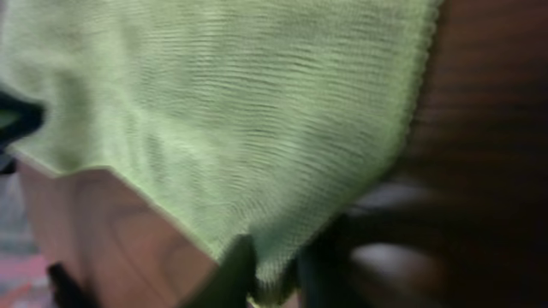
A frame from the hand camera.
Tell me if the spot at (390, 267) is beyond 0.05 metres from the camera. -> Yes.
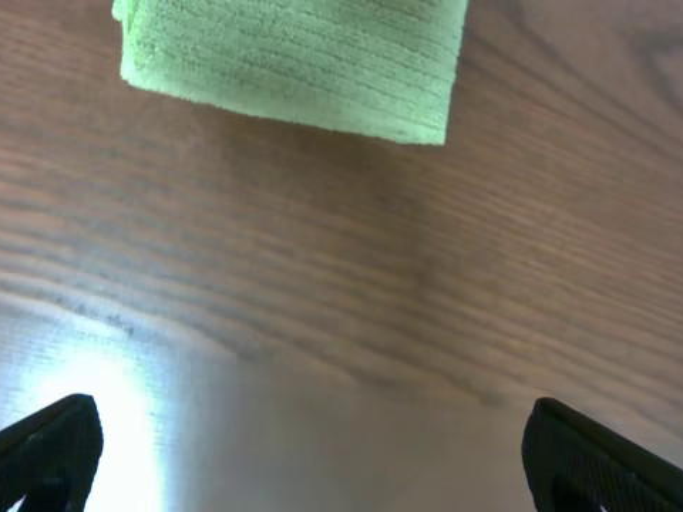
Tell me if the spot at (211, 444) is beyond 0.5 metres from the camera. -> No.
